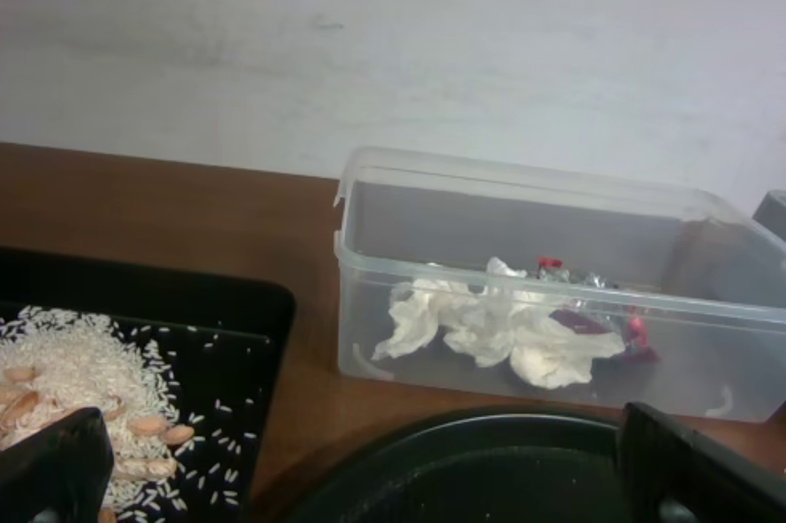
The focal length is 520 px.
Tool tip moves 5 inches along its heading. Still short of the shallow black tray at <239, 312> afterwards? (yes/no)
yes
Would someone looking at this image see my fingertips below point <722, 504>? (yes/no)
No.
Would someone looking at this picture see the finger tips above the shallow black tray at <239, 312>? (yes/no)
No.
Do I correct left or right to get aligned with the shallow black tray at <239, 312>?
The answer is left.
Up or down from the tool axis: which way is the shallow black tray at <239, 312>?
The gripper should go down.
